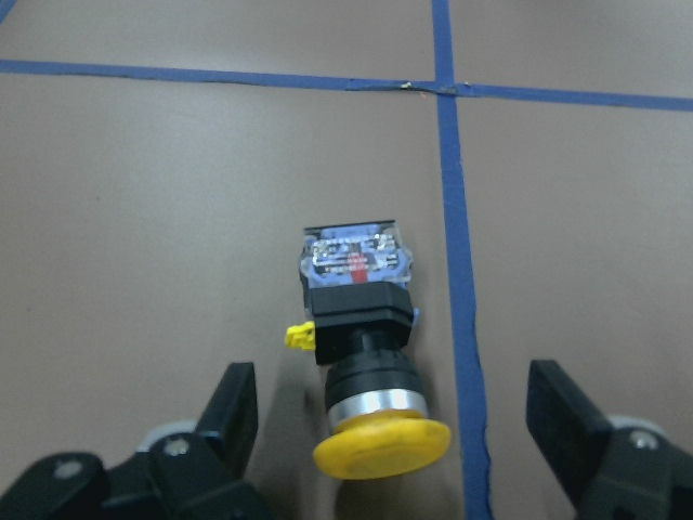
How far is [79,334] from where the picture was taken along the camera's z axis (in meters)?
0.18

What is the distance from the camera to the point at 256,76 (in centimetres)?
25.9

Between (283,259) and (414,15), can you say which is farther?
(414,15)

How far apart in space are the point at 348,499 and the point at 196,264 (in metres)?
0.10

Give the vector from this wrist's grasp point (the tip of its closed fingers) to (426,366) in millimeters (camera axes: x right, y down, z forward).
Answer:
(14, 0, 21)

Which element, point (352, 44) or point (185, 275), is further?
point (352, 44)

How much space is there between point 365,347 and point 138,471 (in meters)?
0.07

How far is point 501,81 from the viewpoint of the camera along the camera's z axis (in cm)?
26.6

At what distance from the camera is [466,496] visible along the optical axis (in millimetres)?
157

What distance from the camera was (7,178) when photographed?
0.714 ft

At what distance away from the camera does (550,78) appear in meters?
0.27

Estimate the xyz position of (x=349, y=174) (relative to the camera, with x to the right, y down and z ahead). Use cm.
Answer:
(-0.3, -3.7, 22.7)

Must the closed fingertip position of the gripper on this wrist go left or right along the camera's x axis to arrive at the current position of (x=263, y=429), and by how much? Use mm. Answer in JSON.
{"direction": "left", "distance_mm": 42}

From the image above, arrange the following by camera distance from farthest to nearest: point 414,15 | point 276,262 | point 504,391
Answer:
1. point 414,15
2. point 276,262
3. point 504,391

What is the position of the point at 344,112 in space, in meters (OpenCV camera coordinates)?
(-0.005, -0.072, 0.249)

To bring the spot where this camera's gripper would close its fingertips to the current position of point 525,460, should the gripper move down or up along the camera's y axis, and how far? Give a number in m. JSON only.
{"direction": "down", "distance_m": 0.027}

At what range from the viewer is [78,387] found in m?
0.17

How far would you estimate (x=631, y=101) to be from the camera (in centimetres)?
26.2

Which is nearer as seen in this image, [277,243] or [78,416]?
[78,416]

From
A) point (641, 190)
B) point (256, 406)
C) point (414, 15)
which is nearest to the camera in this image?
point (256, 406)

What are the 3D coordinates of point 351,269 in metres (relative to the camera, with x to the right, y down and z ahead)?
(-0.001, 0.004, 0.165)

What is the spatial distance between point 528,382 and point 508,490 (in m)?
0.04

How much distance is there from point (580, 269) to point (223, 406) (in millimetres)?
151

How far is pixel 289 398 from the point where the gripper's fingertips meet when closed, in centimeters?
3.7

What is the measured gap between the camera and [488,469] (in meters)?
0.16

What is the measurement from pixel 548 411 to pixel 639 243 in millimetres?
116

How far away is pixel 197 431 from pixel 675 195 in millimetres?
225
